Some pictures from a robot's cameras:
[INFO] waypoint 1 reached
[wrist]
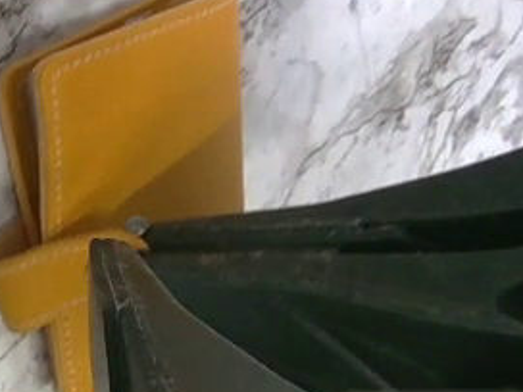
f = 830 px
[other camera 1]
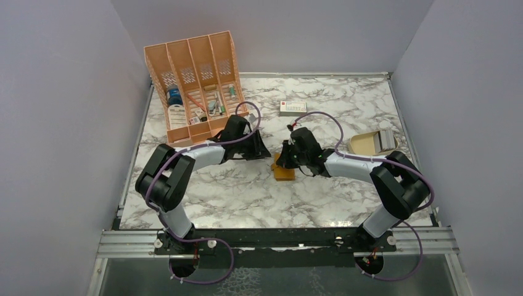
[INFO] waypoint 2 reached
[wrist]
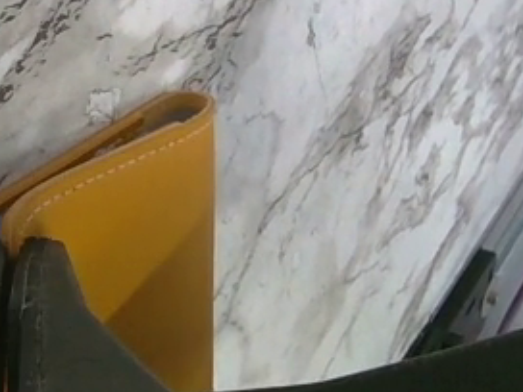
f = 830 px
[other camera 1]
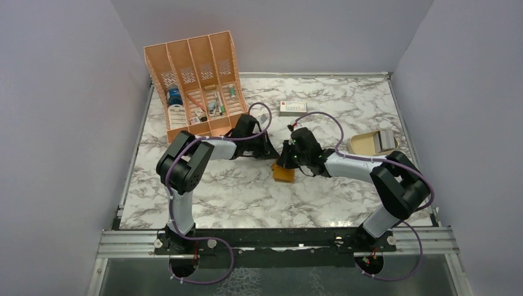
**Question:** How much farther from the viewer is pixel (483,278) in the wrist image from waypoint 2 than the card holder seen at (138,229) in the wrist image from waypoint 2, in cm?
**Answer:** around 40.2 cm

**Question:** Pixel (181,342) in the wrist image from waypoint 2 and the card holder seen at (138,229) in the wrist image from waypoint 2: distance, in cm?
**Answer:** around 4.2 cm

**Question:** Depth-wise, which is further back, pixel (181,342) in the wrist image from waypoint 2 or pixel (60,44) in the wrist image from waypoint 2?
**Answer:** pixel (181,342) in the wrist image from waypoint 2

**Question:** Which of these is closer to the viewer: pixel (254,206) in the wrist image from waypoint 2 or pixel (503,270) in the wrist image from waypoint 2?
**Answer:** pixel (254,206) in the wrist image from waypoint 2

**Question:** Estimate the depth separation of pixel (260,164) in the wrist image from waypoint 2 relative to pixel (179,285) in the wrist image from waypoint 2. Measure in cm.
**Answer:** around 5.8 cm

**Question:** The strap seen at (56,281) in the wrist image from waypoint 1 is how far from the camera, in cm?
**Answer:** around 19.0 cm

